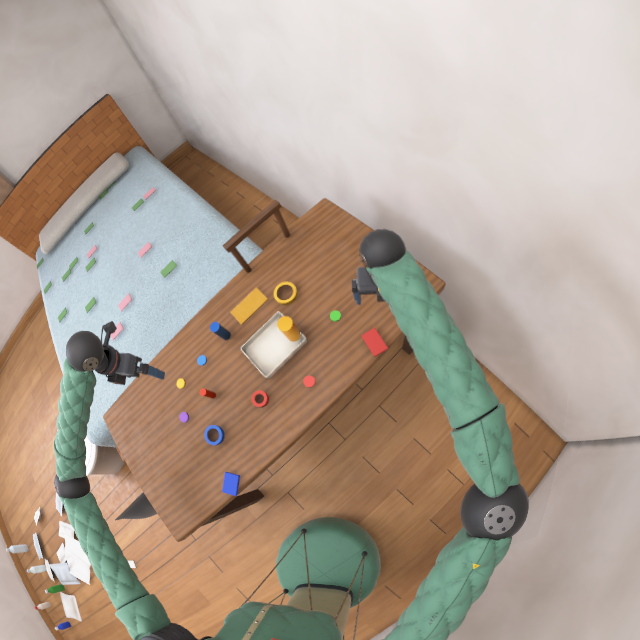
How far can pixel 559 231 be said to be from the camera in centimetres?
65.5

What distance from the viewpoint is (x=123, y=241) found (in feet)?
5.94

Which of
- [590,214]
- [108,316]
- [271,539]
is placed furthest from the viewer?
[108,316]

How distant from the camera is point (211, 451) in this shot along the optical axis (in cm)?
95.2

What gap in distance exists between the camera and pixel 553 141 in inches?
19.25

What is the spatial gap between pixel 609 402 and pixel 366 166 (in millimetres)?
1352

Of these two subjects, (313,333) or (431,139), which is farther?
(313,333)

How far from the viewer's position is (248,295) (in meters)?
1.12

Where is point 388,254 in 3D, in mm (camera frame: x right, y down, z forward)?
(120, -115, 545)

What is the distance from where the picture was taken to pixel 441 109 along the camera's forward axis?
0.67m

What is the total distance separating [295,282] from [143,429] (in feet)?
2.59

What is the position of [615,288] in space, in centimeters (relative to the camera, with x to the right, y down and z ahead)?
(78.3, -8.3, 59.2)

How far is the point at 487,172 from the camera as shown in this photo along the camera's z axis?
722 millimetres

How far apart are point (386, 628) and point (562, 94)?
2314 mm

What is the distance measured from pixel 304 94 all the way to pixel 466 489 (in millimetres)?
1997

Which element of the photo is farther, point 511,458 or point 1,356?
point 1,356

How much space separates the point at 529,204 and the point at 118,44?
10.370ft

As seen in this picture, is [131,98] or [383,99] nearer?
[383,99]

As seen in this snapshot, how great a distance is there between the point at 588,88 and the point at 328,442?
5.824 ft

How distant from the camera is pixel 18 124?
56.06 inches

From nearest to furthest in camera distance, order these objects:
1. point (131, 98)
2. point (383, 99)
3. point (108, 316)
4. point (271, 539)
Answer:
point (383, 99) → point (271, 539) → point (108, 316) → point (131, 98)

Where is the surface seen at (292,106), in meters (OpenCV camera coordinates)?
(-0.116, -0.902, 1.147)

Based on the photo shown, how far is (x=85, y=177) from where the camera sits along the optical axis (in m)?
2.14
